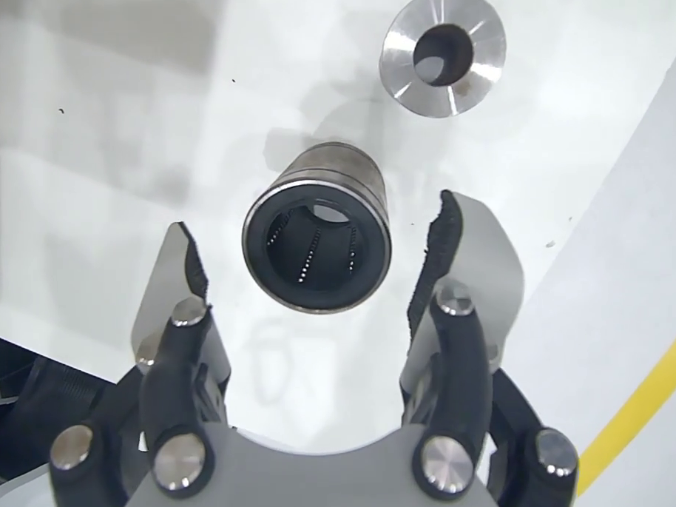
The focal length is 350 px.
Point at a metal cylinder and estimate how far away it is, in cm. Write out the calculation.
Position in the image: (332, 270)
Edge pixels: (243, 236), (387, 220)
Size in pixels = √((387 - 243)² + (236 - 220)²) = 145 px
Real size ≈ 4.8 cm
Depth = focal length × real size / size in pixels = 350 × 4.8 / 145 = 11.6 cm
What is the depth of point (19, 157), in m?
0.20
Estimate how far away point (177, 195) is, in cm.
19.5
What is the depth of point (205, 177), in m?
0.19
